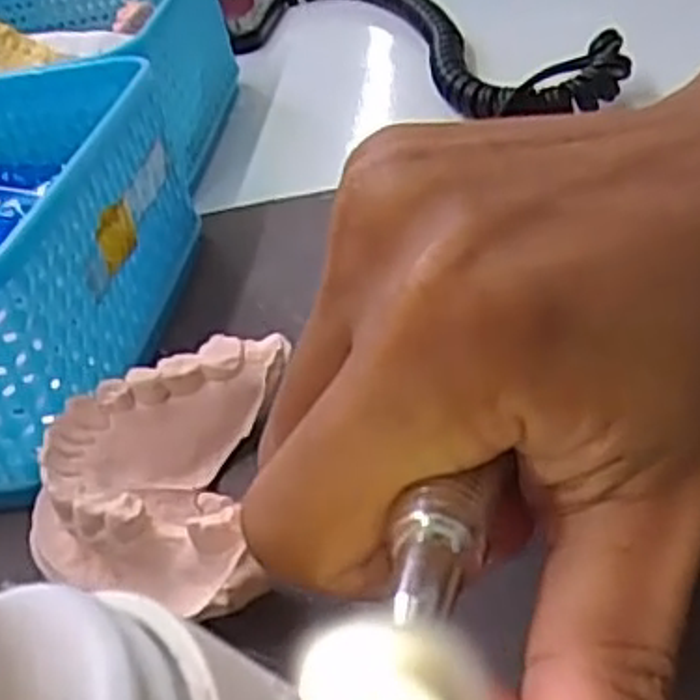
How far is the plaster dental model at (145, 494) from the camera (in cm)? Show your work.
Edge pixels: (214, 335), (212, 617)
Actual size ≈ 6.1 cm
Size in pixels = √((214 - 212)² + (617 - 335)²) = 282 px
Focal length ≈ 1040 px
Depth = focal length × actual size / size in pixels = 1040 × 6.1 / 282 = 22.5 cm
